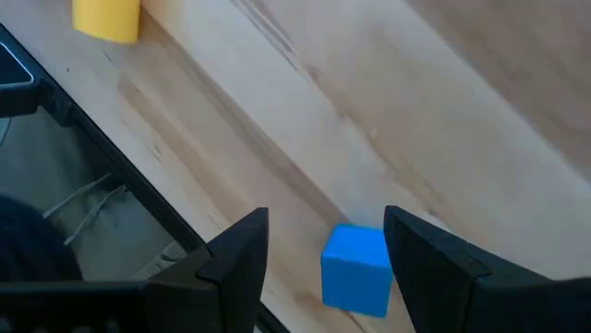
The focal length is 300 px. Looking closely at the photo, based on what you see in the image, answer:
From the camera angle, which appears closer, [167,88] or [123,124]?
[167,88]

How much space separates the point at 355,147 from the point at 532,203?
0.258 ft

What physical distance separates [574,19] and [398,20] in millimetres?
59

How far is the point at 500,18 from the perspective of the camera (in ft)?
0.363

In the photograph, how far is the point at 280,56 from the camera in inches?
5.79

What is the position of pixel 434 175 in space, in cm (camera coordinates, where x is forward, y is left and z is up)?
(13.8, -6.1, -0.4)

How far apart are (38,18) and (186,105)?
0.129 m

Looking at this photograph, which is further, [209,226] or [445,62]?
[209,226]

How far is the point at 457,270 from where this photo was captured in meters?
0.064

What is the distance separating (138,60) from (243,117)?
78mm

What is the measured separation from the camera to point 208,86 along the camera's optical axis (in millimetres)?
168

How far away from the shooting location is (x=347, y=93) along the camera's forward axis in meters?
0.141

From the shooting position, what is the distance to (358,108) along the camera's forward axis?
5.55 inches

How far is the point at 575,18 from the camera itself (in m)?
0.103

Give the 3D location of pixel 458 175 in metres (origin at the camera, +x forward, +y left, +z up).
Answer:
(0.134, -0.070, -0.004)

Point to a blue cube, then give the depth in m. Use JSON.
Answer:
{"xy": [355, 271], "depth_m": 0.133}

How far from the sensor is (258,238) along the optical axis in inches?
3.46

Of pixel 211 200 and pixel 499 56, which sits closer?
pixel 499 56
